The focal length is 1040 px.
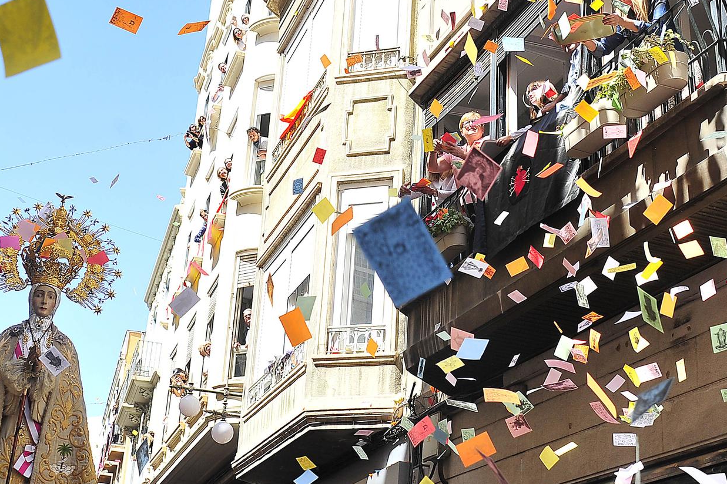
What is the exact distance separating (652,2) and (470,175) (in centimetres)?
234

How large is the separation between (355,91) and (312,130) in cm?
115

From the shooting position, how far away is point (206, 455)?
1946 centimetres

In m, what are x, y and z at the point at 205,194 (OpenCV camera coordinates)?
(-4.07, -1.23, 26.86)

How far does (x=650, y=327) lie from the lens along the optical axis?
8305mm

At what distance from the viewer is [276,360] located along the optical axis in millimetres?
14795

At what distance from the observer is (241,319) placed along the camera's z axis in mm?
19518

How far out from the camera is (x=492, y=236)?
9.59 meters

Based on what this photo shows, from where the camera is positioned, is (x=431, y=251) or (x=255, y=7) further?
(x=255, y=7)

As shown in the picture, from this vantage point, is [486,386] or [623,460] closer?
[623,460]

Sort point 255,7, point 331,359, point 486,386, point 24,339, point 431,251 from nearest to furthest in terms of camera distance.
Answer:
point 24,339
point 431,251
point 486,386
point 331,359
point 255,7

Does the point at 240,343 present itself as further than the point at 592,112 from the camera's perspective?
Yes

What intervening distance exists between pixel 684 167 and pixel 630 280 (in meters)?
1.22

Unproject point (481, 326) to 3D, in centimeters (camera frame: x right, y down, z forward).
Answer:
(106, 77, 949)

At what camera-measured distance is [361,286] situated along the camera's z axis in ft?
44.0

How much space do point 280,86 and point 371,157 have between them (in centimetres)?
518

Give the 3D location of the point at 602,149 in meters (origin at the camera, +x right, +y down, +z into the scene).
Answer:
(1.86, -0.72, 8.31)

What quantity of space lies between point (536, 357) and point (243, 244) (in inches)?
420

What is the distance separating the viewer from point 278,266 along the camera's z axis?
16.1m

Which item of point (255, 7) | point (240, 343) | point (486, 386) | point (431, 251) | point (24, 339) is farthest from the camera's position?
point (255, 7)

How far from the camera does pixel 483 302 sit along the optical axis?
9320 mm

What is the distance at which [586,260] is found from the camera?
318 inches

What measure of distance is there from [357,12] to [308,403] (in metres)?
5.95
